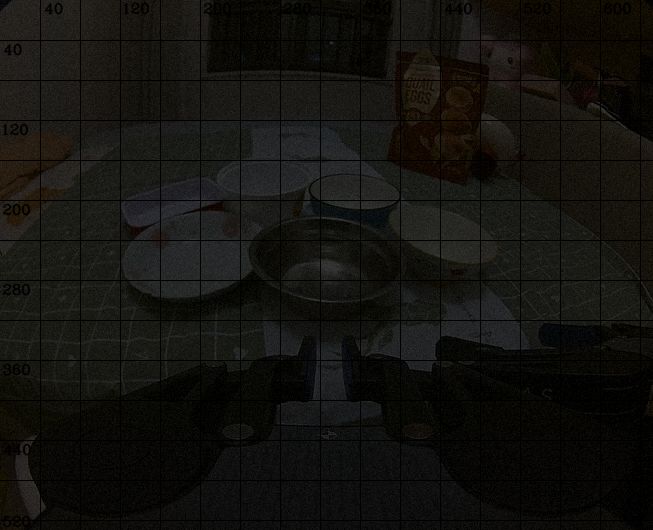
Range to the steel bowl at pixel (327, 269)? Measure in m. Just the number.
0.382
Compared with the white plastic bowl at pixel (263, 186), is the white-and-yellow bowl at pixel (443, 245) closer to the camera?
yes
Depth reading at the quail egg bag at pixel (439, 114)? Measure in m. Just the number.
0.705
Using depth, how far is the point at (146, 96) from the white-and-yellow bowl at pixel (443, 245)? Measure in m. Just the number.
2.382
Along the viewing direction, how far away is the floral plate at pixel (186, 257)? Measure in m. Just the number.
0.376
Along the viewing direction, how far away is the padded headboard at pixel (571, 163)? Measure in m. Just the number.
0.632
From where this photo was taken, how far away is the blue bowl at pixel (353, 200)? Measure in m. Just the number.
0.499
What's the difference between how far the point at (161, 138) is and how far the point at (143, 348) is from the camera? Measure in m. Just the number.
0.695
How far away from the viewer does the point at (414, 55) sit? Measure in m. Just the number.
0.688
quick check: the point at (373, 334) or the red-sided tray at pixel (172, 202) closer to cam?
point at (373, 334)
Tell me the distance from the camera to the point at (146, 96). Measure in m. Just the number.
1.732
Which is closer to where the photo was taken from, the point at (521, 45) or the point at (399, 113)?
point at (399, 113)
